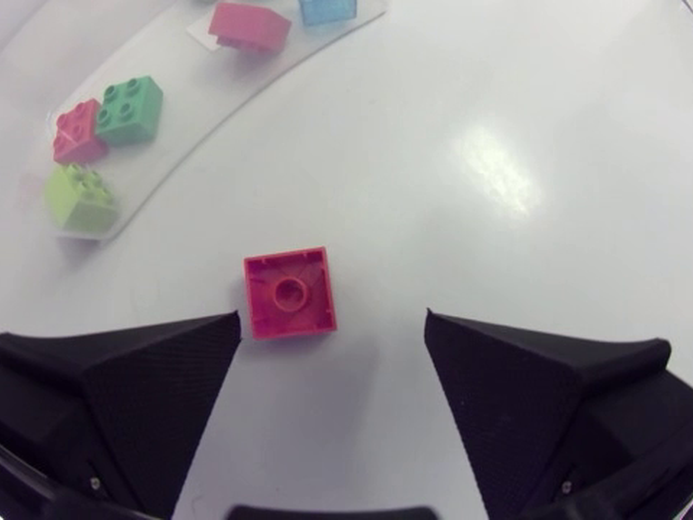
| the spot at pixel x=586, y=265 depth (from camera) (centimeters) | 14.3 |
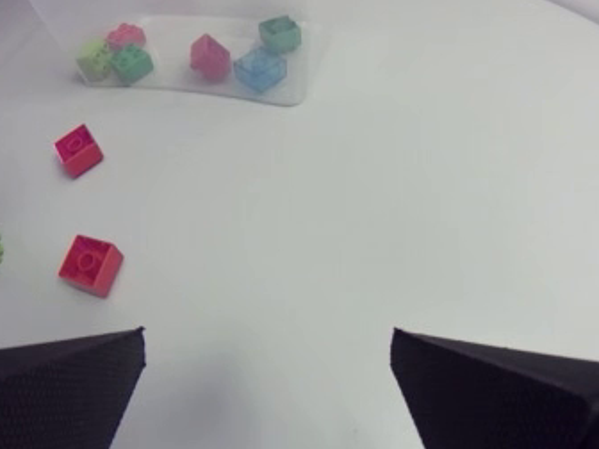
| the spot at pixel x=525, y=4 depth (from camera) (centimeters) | 43.8 |
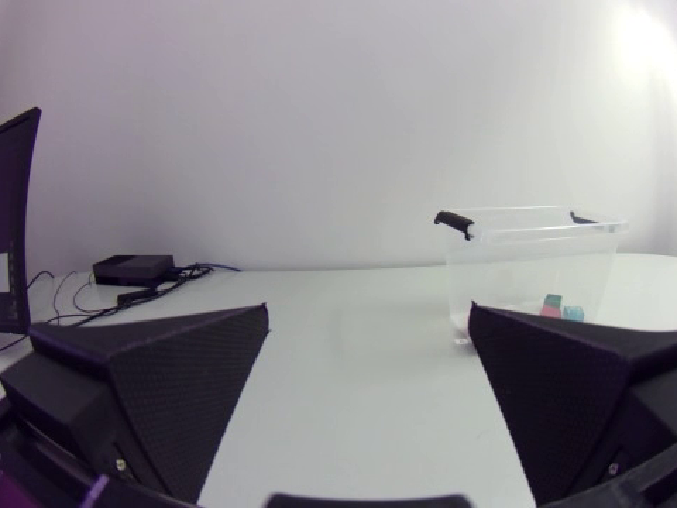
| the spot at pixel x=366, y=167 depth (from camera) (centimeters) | 74.4 |
